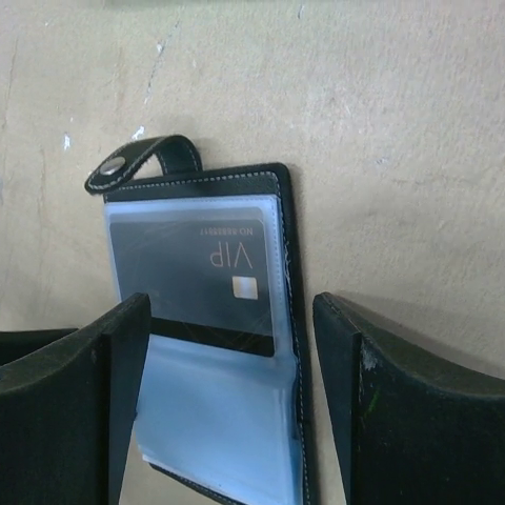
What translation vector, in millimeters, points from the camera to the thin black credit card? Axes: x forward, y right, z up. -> (170, -14, -4)
